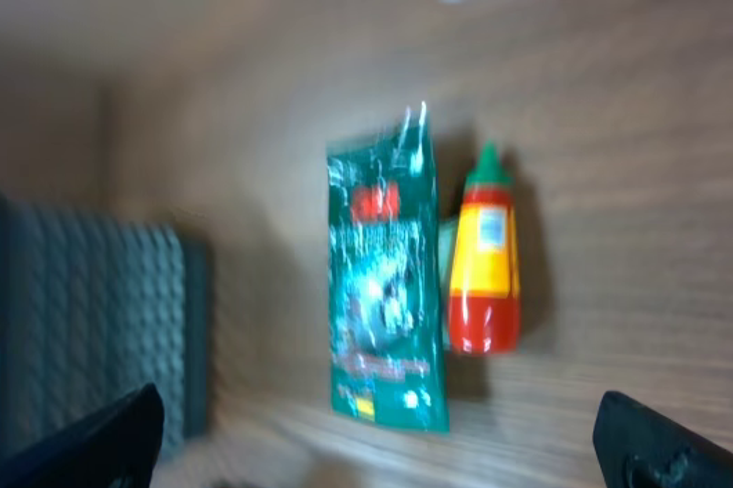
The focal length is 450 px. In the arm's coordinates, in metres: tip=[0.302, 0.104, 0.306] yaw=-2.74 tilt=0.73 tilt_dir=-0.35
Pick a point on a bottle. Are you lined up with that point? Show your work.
Bottle: at (483, 295)
Spot straight below the gripper: (598, 304)
Offset right in the image ≈ -0.078 m
Offset up in the image ≈ 0.008 m
Image right, in the arm's axes = (cos(yaw), sin(yaw)) = (cos(-2.74), sin(-2.74)) = (-0.920, -0.391)
Image up, in the arm's axes = (-sin(yaw), cos(yaw)) = (0.391, -0.920)
Move = offset right × image right + offset up × image up = -0.078 × (-0.920, -0.391) + 0.008 × (0.391, -0.920) = (0.075, 0.023) m
Target = tip + move = (0.302, 0.104) + (0.075, 0.023) = (0.377, 0.127) m
Distance to move = √(0.075² + 0.023²) = 0.078 m
Lined up (within 0.02 m)? 0.078 ≥ 0.02, so no
